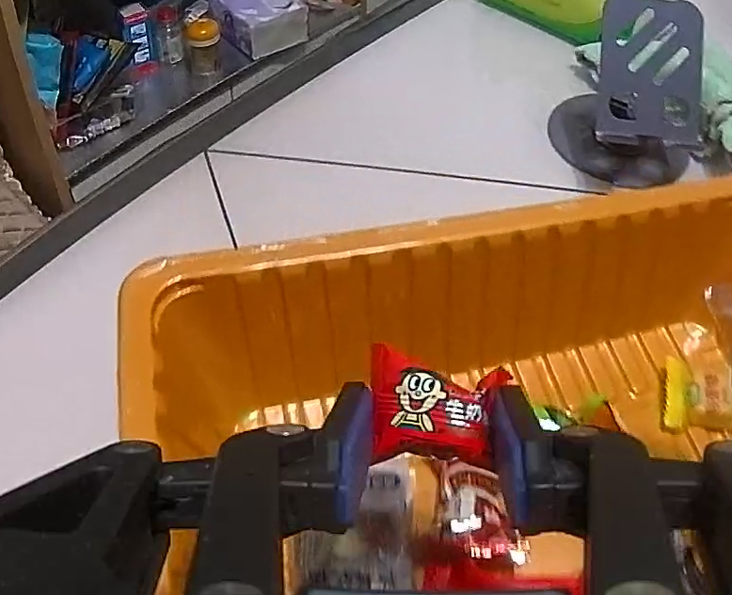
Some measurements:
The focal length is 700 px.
Give an estimate of the distance between the surface at [539, 490] and the surface at [95, 120].
Options: 87.3cm | 36.8cm | 56.6cm | 23.9cm
Answer:
87.3cm
Give an estimate of the distance between the surface at [85, 260] and the surface at [260, 229].
Options: 4.4cm | 9.1cm
Answer:
9.1cm
Give an estimate of the distance between the surface at [505, 107] and the surface at [609, 411].
Options: 22.4cm | 42.9cm
Answer:
22.4cm
What depth would a depth sensor at the camera report for the surface at [505, 107]?
Options: 41.6cm | 71.2cm
Answer:
41.6cm
